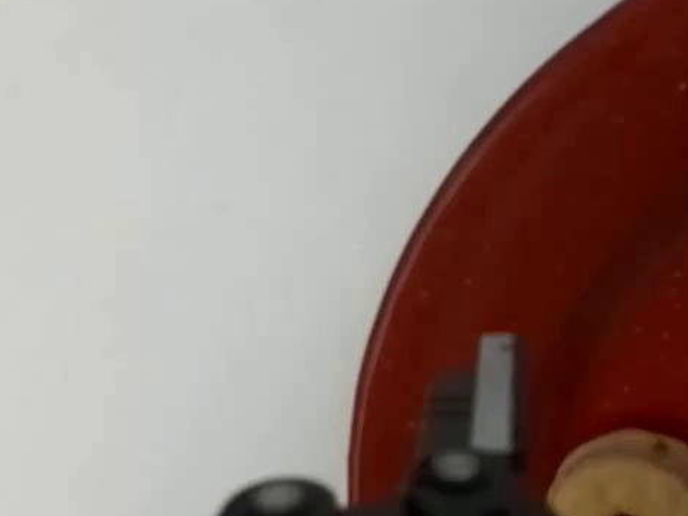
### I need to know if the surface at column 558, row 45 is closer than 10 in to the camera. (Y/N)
Y

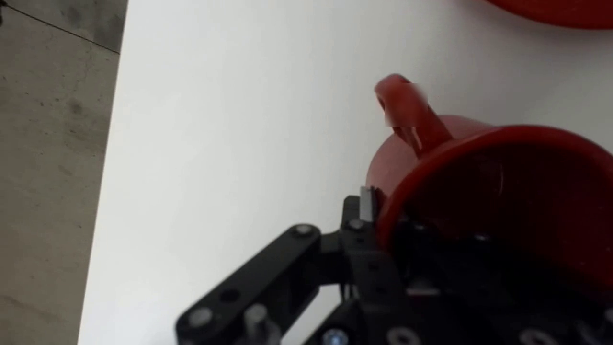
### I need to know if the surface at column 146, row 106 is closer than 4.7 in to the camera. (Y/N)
N

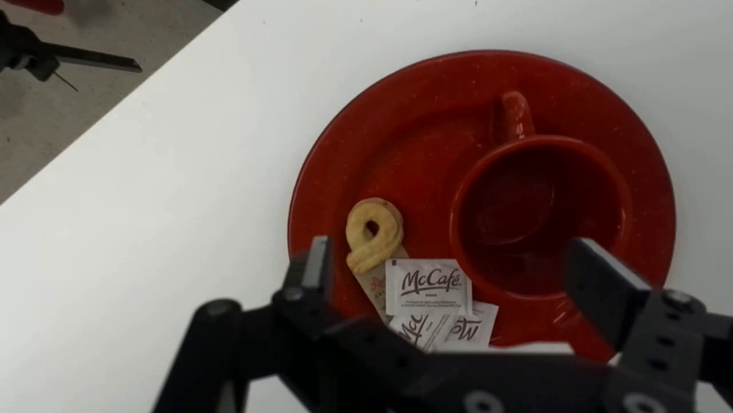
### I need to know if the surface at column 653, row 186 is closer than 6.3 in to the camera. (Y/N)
N

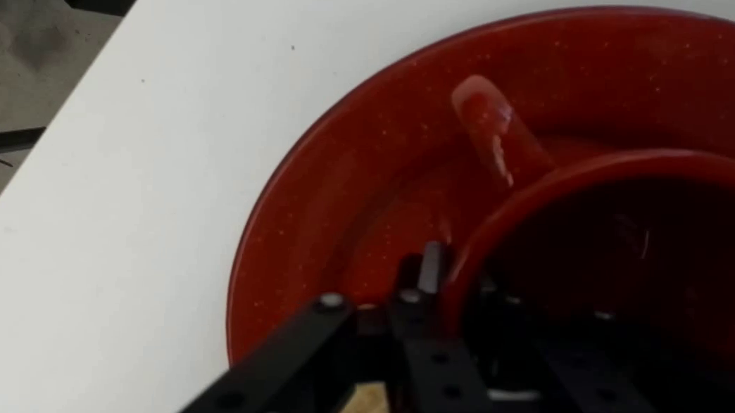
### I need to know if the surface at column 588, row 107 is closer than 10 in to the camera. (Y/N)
Y

